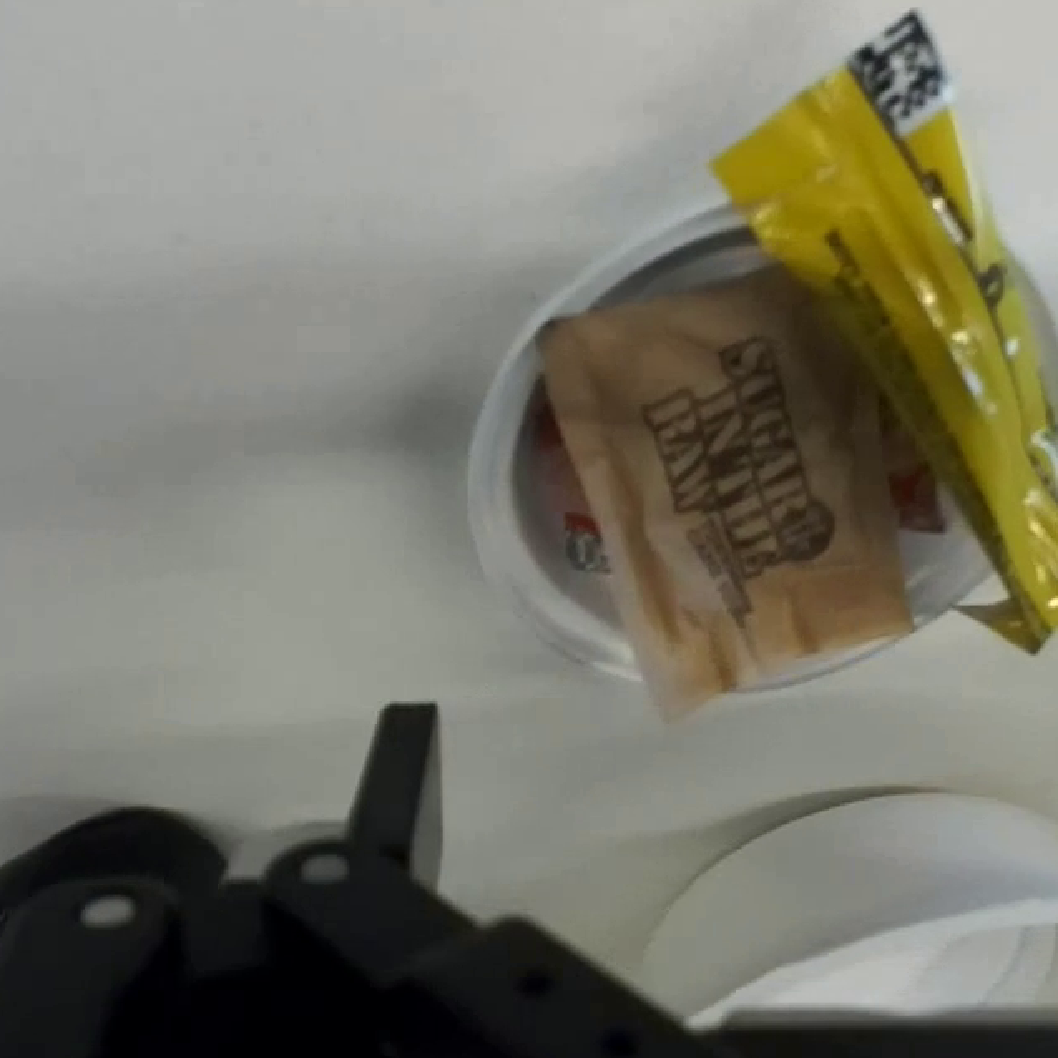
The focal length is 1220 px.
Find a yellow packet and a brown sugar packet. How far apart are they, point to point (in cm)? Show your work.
Yellow packet: at (919, 339), depth ≈ 16.1 cm
Brown sugar packet: at (738, 480), depth ≈ 17.7 cm
Offset across the image ≈ 2.8 cm
Depth offset = 17.7 - 16.1 = 1.6 cm
Straight-line distance = sqrt(offset across the image^2 + depth offset^2) = sqrt(2.8^2 + 1.6^2) = 3.2 cm
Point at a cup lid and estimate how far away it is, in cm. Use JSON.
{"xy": [497, 480], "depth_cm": 20.0}
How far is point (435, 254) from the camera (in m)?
0.177
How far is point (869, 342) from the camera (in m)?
0.163
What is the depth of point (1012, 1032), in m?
0.095
